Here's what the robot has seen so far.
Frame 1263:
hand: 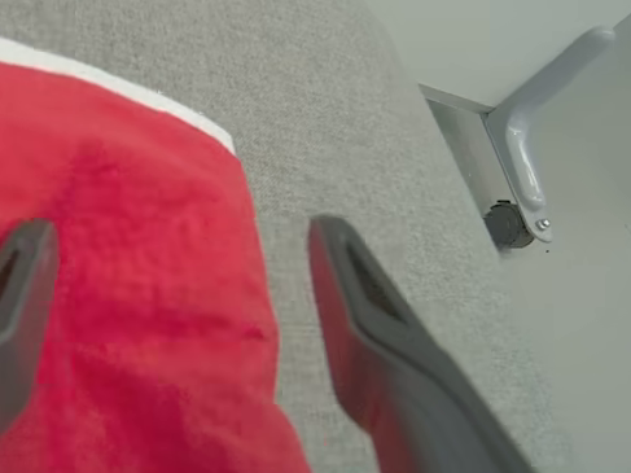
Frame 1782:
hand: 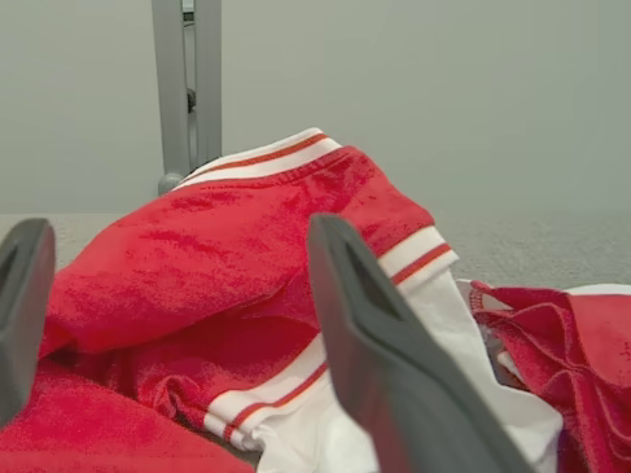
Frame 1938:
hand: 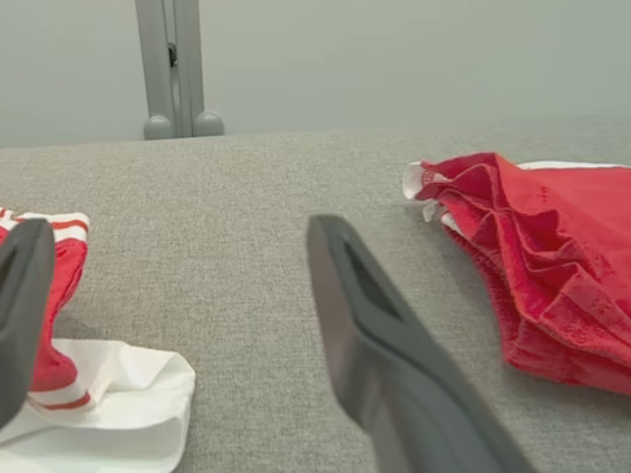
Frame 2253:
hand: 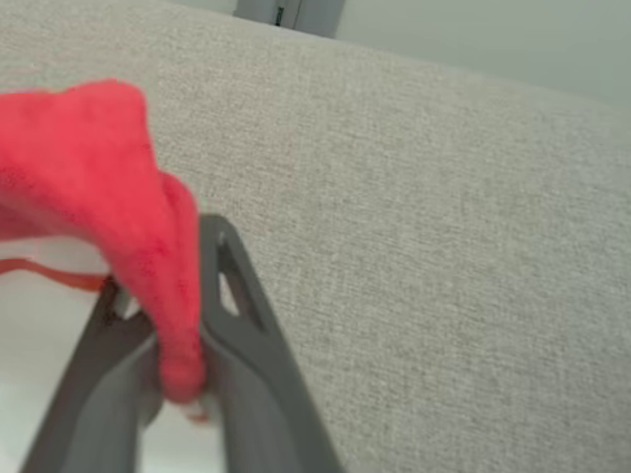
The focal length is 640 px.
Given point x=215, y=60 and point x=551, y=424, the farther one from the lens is point x=215, y=60.
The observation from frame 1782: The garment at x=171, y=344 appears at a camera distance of 27 cm.
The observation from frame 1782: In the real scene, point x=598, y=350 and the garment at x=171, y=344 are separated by 16 cm, point to point.
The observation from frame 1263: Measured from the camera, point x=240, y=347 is 11 cm away.
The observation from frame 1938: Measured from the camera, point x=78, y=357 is 25 cm away.
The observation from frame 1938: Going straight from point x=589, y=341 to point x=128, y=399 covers 16 cm.
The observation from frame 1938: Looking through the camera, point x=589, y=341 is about 25 cm away.
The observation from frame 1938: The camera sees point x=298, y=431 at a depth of 25 cm.
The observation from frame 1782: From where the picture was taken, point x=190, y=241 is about 26 cm away.
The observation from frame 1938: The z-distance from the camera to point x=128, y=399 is 23 cm.
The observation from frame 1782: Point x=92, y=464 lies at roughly 20 cm from the camera.
